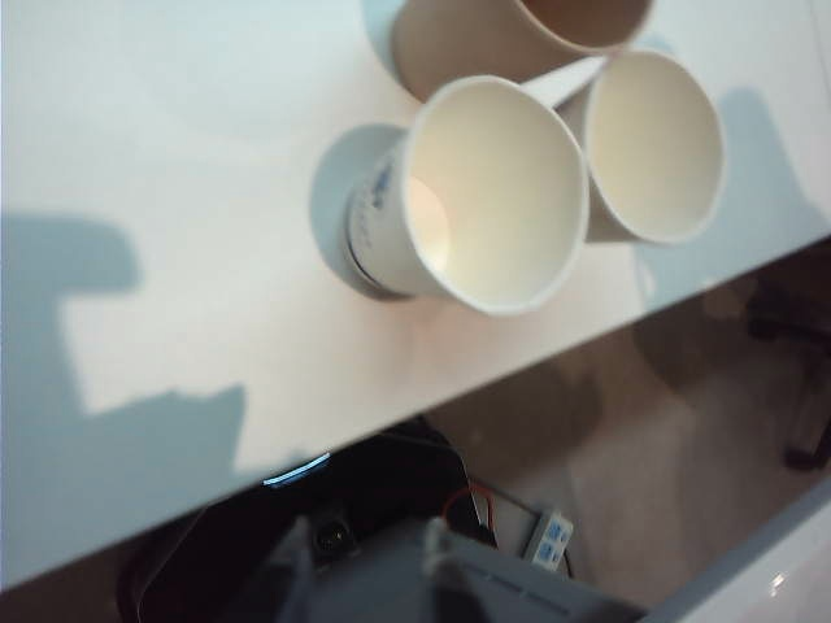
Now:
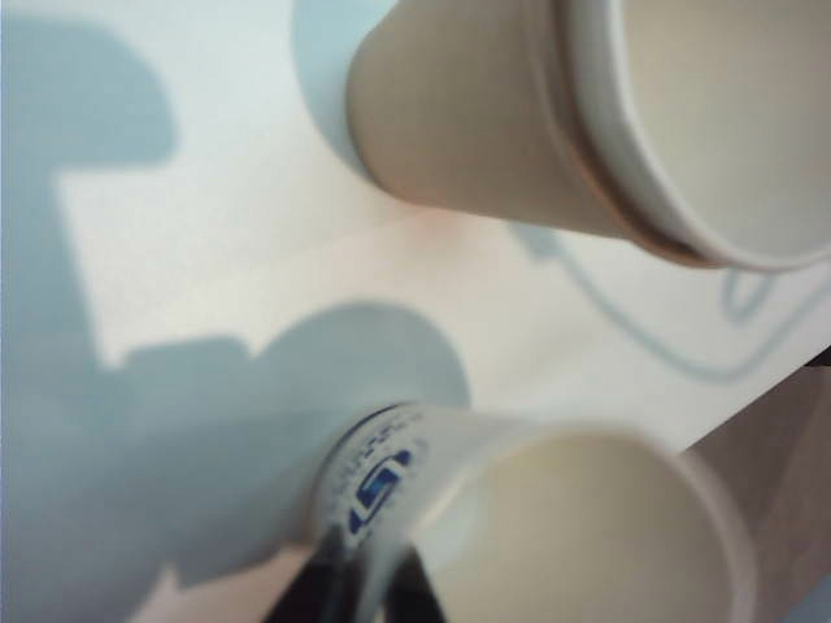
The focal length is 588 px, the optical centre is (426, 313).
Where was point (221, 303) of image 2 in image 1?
[316, 141]
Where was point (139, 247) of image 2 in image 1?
[275, 99]
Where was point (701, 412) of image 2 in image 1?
[640, 300]
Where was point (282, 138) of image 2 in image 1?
[355, 54]
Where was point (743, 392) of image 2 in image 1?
[673, 294]
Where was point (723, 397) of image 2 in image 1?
[657, 293]
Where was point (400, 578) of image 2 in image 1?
on the gripper
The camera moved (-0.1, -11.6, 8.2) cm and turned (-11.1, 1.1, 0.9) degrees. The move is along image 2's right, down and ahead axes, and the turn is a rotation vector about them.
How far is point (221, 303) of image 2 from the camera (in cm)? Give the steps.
In image 1: (316, 141)
Lens distortion: small
Corrected for the turn = (316, 141) rotated by (11.1, -1.1, -0.9) degrees = (291, 9)
Disparity in y = 9 − 303 = -294 px
Pixels from centre = 9 − 313 = -304 px
Depth = (focal length × move down − pixels from centre × move ahead) / disparity = (588 × (-11.6) − (-304) × 8.2) / (-294) = (-6820.8 − (-2492.8)) / (-294) = -4328 / (-294) = 14.7 cm
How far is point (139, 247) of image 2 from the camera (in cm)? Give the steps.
In image 1: (275, 99)
Lens distortion: small
Corrected for the turn = (275, 99) rotated by (11.1, -1.1, -0.9) degrees = (243, -40)
Disparity in y = -40 − 247 = -287 px
Pixels from centre = -40 − 313 = -353 px
Depth = (focal length × move down − pixels from centre × move ahead) / disparity = (588 × (-11.6) − (-353) × 8.2) / (-287) = (-6820.8 − (-2894.6)) / (-287) = -3926.2 / (-287) = 13.7 cm
